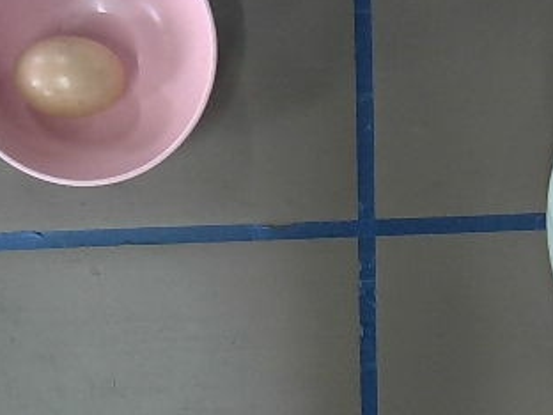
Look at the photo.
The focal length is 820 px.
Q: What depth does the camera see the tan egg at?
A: About 0.426 m.
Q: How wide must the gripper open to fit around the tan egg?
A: About 0.041 m.
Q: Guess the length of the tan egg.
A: About 0.058 m.
